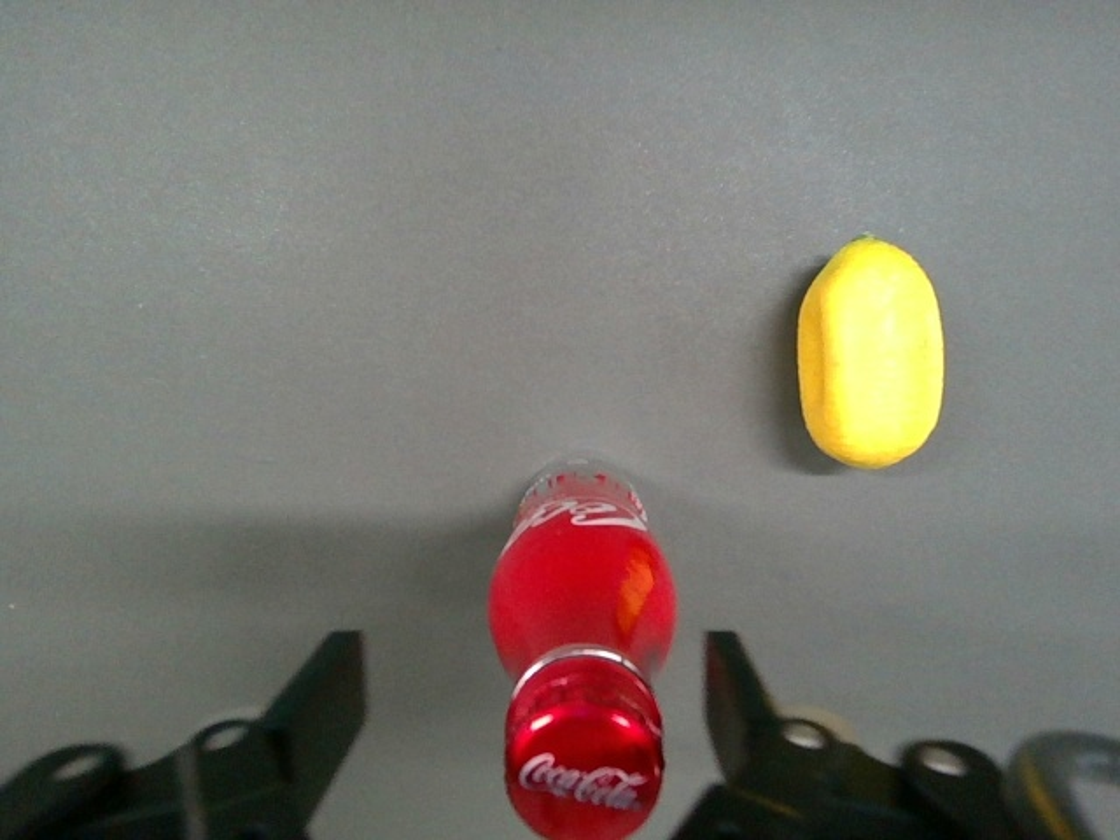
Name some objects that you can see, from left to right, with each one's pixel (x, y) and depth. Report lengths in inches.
1. red coca-cola bottle: [583, 594]; 6.7 in
2. yellow lemon: [870, 331]; 9.8 in

